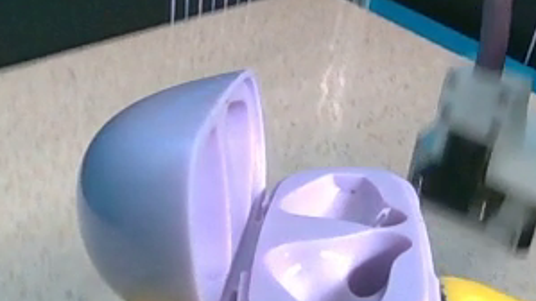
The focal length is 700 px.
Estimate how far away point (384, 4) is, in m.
0.920
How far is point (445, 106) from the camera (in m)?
0.188
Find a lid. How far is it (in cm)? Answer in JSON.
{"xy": [172, 178], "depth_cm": 6.4}
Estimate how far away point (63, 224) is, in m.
0.458
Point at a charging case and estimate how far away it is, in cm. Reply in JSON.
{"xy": [319, 262], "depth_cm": 7.2}
